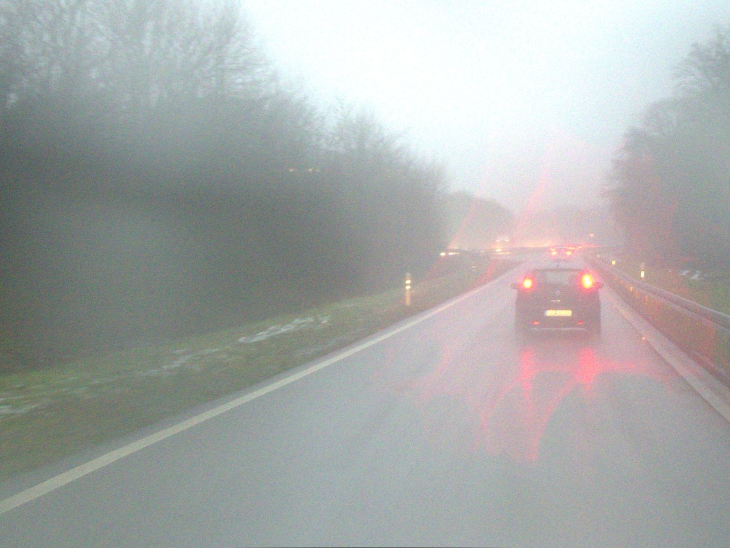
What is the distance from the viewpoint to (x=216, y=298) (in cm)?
4526

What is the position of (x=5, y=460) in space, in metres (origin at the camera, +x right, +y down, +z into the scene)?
(-2.81, 1.45, 12.25)

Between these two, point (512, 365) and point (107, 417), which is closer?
point (107, 417)

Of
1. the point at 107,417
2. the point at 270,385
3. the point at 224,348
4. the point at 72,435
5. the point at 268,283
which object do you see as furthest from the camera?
the point at 268,283

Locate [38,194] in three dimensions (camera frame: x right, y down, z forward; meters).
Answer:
(-6.51, -1.56, 31.18)

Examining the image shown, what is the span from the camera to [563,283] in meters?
29.5

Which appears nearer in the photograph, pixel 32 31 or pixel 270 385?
pixel 270 385

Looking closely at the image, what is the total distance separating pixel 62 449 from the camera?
12.9 m

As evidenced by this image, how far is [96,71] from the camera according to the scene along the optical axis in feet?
117

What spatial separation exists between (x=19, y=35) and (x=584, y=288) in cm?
1147

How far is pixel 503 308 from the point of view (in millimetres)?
29832

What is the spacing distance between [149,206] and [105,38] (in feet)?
24.6

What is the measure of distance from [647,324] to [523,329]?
2.33 meters

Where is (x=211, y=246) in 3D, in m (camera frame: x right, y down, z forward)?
(-4.28, -0.75, 43.64)

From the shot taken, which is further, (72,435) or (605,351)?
(605,351)

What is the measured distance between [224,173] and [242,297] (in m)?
5.19

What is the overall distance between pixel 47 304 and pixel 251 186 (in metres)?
14.4

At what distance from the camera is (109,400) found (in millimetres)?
17835

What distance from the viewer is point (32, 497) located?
10.5 metres

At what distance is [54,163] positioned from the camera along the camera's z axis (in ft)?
101

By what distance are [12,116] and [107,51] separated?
494 centimetres

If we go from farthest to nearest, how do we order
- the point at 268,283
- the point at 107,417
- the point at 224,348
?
the point at 268,283
the point at 224,348
the point at 107,417

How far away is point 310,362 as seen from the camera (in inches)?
969
